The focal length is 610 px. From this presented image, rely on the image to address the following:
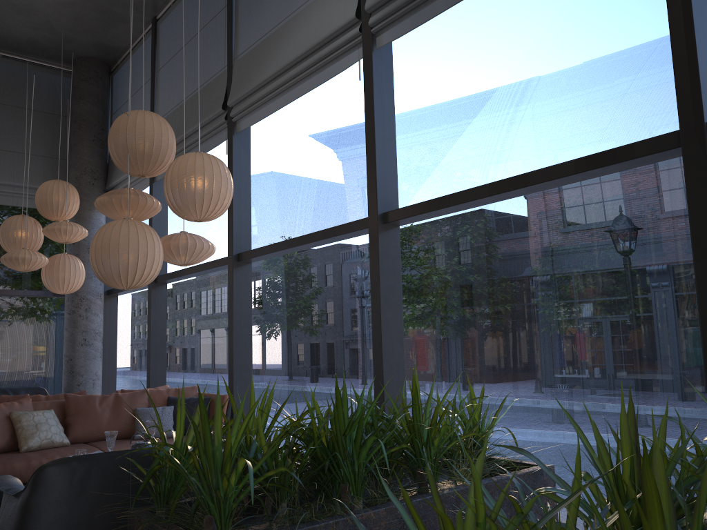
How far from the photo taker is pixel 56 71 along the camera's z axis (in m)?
8.98

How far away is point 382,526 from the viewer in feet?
7.47

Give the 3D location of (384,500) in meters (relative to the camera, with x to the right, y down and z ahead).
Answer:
(0.14, 1.03, 2.68)

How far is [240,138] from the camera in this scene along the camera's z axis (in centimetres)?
593

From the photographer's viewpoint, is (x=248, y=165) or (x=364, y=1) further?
(x=248, y=165)

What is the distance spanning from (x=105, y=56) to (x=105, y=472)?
7779 millimetres

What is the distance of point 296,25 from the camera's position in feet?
16.7

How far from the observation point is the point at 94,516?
7.20ft

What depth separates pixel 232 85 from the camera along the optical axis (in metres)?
5.91

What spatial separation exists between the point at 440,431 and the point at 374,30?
9.42 feet

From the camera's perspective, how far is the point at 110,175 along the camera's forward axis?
8.77 meters

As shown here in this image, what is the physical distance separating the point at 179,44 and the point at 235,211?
262 cm

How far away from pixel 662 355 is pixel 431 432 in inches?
44.5

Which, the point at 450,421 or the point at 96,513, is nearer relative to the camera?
the point at 96,513

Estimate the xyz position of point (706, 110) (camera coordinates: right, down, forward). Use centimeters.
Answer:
(148, -65, 257)

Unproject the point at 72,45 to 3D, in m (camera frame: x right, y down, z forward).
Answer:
(-3.86, -3.02, 8.42)

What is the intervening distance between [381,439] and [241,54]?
4384 millimetres

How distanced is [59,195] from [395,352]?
476 centimetres

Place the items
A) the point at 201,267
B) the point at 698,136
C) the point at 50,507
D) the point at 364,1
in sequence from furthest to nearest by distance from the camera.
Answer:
the point at 201,267
the point at 364,1
the point at 698,136
the point at 50,507

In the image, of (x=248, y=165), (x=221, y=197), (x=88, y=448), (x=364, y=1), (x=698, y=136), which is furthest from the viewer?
(x=248, y=165)

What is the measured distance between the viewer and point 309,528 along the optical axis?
2081mm

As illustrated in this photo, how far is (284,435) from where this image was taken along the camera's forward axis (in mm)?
2483

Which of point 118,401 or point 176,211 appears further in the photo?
point 118,401
